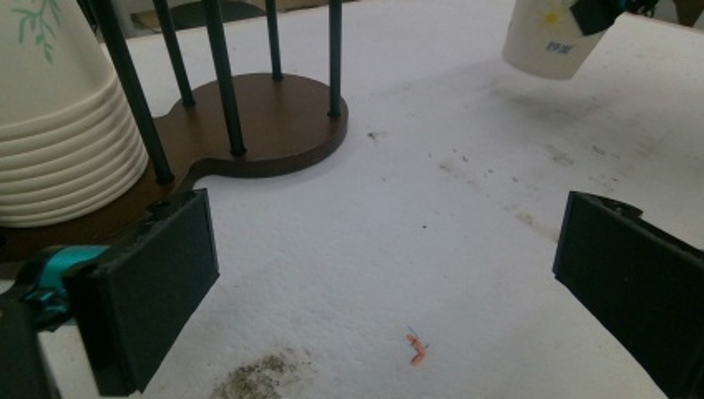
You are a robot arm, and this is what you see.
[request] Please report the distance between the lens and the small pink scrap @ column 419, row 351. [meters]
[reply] 0.123m
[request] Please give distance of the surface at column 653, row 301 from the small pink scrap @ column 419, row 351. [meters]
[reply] 0.072m
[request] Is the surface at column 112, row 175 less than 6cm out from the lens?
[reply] no
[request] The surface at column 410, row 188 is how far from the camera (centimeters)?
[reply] 18.9cm
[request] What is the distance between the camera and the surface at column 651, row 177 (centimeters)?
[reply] 21.2cm
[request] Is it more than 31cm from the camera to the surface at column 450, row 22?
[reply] yes
